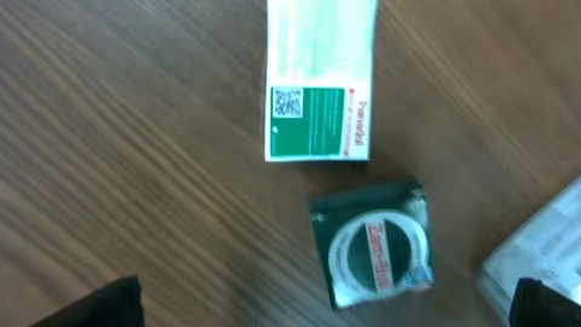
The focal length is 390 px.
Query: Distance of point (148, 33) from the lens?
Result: Its depth is about 19.5 cm.
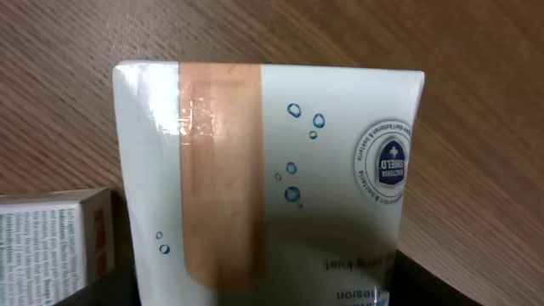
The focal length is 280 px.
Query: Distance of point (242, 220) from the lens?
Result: Its depth is about 7.0 cm.
